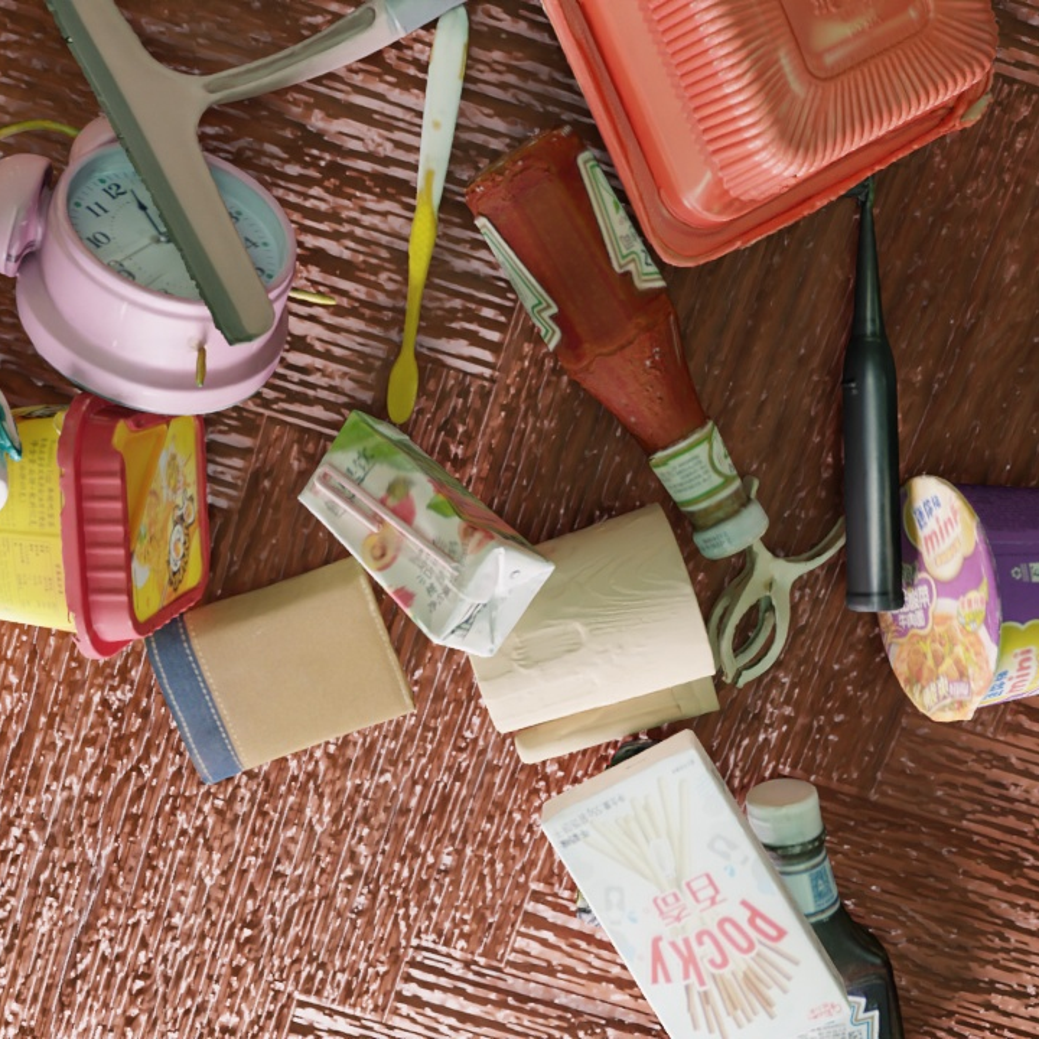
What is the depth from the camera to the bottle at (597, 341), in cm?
59.8
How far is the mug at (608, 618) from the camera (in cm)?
63.1
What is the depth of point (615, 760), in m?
0.654
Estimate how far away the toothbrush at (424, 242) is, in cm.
61.2
